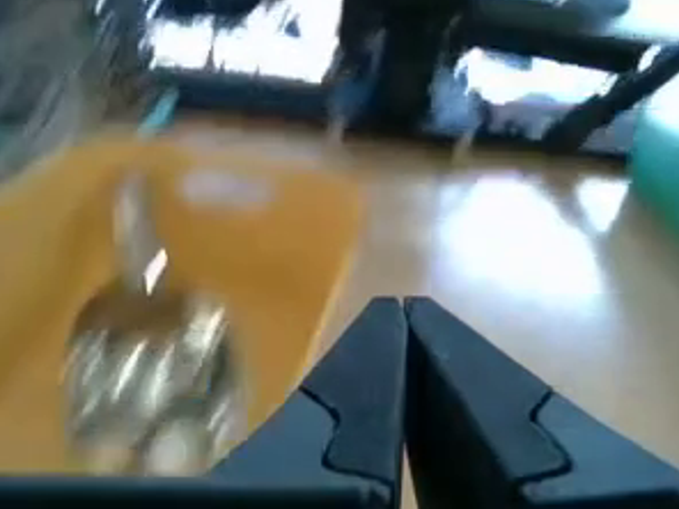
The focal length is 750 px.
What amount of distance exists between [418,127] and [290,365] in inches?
13.19

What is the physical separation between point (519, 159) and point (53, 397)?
1.453 ft

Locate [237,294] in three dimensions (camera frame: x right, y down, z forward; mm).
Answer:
(-53, 20, 391)

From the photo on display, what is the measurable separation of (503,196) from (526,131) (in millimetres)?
111

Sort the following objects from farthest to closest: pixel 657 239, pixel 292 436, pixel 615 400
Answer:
1. pixel 657 239
2. pixel 615 400
3. pixel 292 436

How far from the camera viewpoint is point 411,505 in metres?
0.287

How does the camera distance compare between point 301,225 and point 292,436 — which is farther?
point 301,225

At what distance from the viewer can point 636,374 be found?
38.0 centimetres

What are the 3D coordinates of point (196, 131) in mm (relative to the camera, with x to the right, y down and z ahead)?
(-117, -100, 597)

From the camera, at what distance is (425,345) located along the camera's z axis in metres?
0.088

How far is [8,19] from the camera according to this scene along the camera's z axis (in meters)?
0.457

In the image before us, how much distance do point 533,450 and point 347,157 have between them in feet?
1.765

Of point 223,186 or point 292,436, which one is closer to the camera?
point 292,436

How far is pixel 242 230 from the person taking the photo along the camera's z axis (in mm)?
383

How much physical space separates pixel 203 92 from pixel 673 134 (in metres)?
0.383

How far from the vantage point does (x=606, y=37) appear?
2.700ft

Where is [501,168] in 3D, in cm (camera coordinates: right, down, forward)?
(13.2, -7.1, 60.7)

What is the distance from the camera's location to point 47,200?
34.0cm

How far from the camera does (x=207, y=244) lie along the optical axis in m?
0.387

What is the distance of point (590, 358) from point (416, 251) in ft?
0.414

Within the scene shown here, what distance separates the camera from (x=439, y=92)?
0.627m

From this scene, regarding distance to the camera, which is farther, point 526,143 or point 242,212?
point 526,143

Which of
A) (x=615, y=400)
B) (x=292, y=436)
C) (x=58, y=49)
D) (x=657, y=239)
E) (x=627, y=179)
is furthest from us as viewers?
(x=627, y=179)
